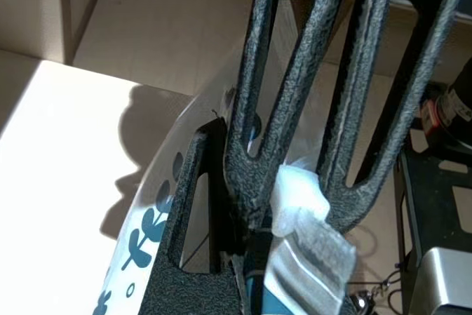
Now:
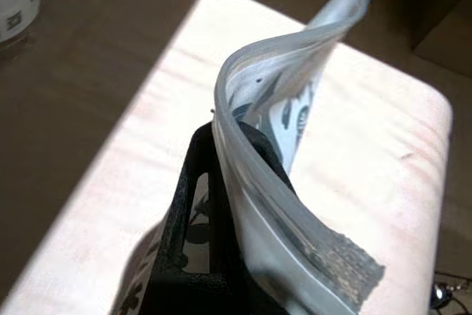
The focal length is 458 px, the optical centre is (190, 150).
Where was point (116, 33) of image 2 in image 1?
out of view
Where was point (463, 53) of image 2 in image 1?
hidden
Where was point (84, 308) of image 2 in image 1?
out of view
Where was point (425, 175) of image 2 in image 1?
hidden
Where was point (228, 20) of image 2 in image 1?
[64, 96]
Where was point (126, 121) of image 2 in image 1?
out of view
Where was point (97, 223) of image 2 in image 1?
out of view
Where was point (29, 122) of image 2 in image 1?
out of view
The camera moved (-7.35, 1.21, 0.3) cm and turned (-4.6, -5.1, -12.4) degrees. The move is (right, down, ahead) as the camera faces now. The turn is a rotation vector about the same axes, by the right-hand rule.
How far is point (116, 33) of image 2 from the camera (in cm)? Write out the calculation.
Same point in image 1: out of view, so can't triangulate
Estimated depth ≈ 28.8 cm
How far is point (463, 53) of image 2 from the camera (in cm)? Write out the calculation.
Same point in image 1: hidden, so can't triangulate
Estimated depth ≈ 144.0 cm
